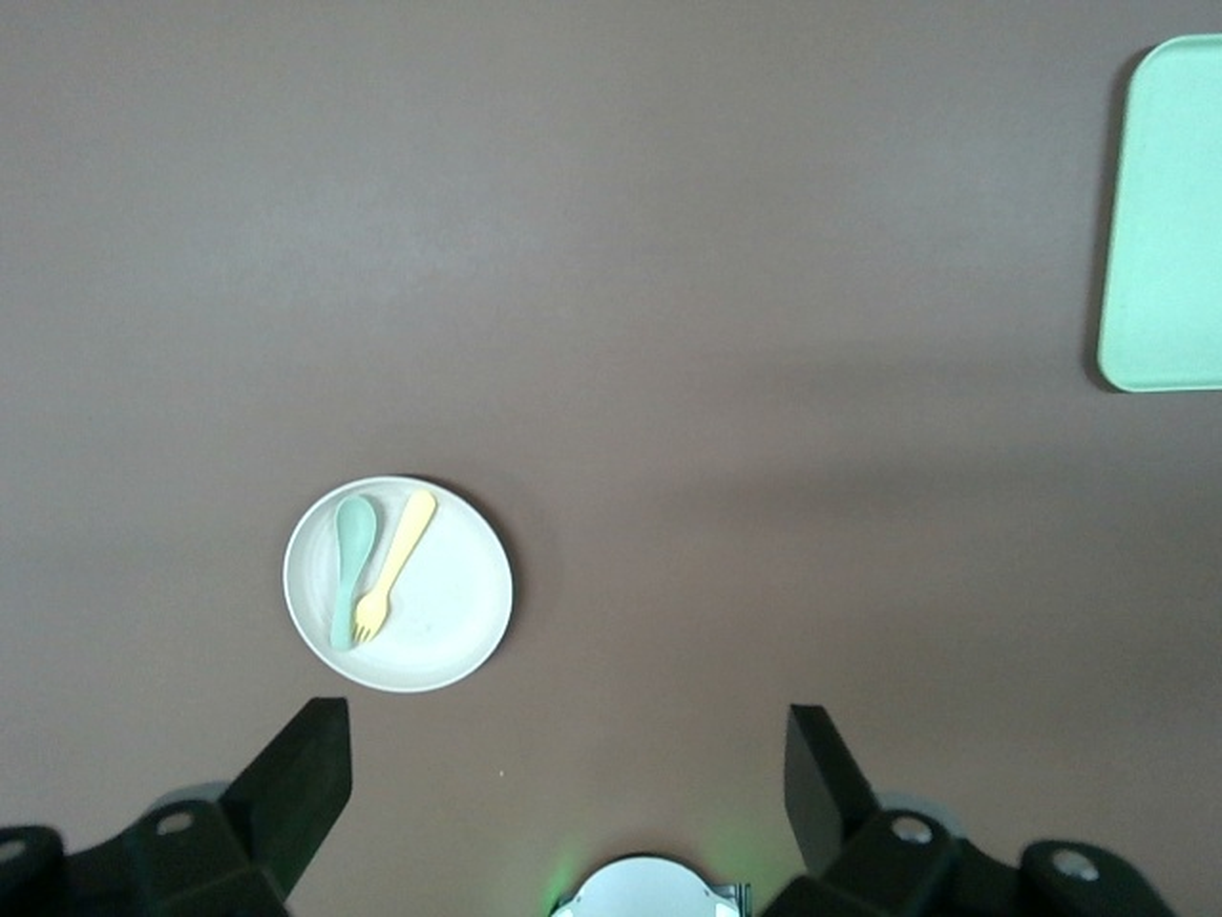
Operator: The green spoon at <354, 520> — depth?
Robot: About 63.6 centimeters.
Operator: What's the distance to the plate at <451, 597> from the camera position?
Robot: About 66.3 centimeters.
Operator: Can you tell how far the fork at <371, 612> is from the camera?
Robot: About 65.7 centimeters.
